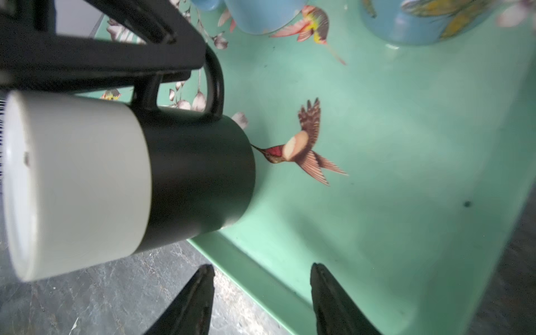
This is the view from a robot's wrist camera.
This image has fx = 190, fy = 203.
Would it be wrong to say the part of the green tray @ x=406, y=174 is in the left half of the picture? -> yes
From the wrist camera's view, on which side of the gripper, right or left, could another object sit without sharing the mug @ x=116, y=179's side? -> right
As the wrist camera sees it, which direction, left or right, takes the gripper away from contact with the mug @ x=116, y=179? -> right
